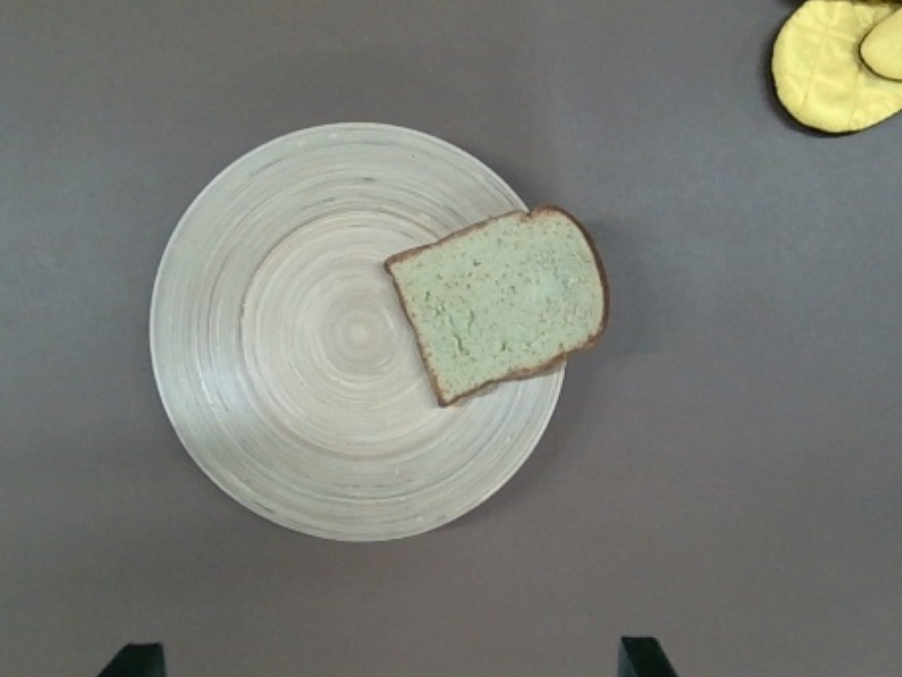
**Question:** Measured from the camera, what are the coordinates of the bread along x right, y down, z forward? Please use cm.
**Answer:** [4.3, -4.7, 52.7]

